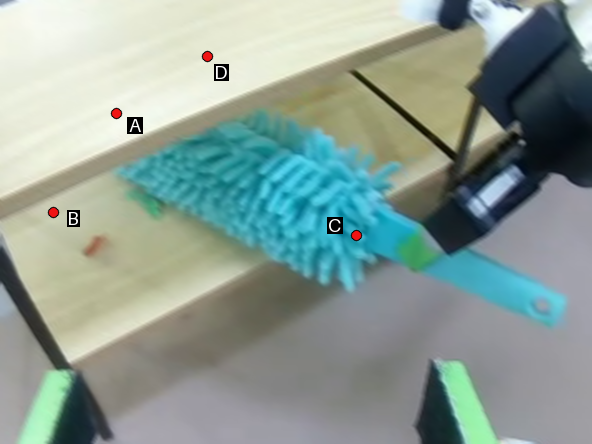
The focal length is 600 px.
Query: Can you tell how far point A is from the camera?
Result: 32.5 centimetres.
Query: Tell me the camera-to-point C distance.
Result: 39.9 centimetres.
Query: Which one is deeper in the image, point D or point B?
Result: Point B.
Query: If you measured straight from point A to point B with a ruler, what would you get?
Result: 22.3 centimetres.
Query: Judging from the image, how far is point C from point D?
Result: 15.1 centimetres.
